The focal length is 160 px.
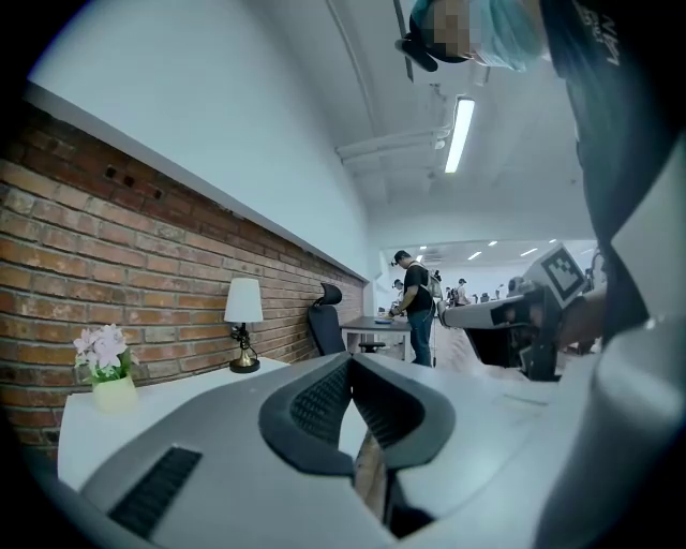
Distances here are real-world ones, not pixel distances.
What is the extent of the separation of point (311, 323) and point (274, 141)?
1167mm

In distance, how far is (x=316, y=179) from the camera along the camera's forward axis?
4.050ft

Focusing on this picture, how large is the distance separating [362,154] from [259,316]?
2208 millimetres

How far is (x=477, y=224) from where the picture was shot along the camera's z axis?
8.566 feet

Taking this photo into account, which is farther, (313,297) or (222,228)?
(313,297)

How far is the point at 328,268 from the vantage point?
1.703 m

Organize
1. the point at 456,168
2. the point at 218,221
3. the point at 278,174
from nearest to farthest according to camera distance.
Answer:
the point at 218,221 < the point at 278,174 < the point at 456,168

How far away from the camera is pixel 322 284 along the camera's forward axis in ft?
4.026

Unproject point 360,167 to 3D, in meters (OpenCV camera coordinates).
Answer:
(0.251, -1.710, 2.356)

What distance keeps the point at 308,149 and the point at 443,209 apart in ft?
9.527

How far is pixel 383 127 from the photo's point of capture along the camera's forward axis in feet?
5.478

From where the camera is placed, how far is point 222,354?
1.853 ft

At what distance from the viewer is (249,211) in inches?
25.45

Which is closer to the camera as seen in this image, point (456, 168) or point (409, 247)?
point (456, 168)

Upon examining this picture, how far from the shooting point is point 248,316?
22.65 inches

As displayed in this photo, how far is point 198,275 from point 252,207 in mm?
362

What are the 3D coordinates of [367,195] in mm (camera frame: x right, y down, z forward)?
(445, -1579, 3102)

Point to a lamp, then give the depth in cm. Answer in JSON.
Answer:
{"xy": [242, 321], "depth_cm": 55.2}
